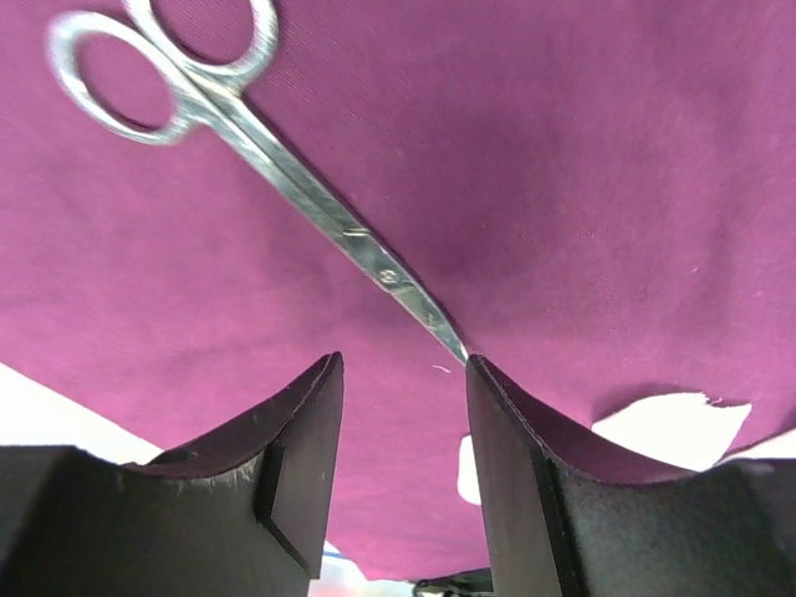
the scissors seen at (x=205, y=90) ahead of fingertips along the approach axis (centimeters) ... 1.8
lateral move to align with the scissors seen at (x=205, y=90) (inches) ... 1.6 left
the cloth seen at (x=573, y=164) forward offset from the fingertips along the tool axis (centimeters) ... 1.0
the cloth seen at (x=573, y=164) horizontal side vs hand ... right
